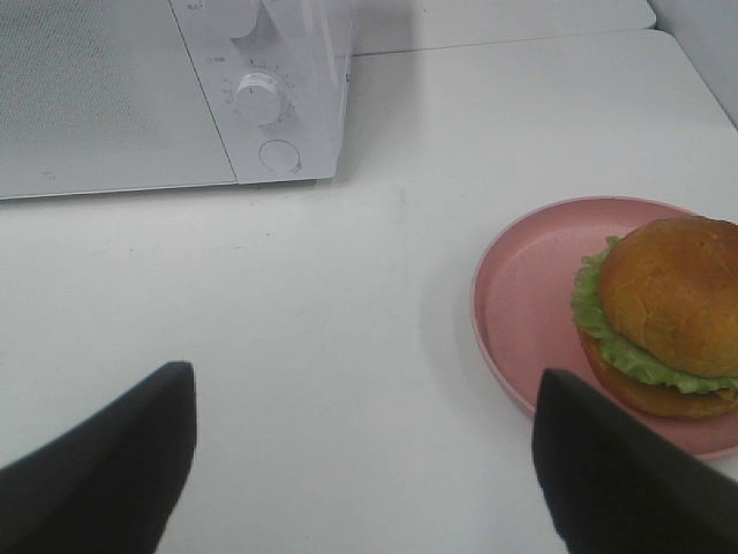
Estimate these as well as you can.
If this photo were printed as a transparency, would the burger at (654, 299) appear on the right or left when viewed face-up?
Right
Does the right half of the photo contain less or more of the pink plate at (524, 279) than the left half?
More
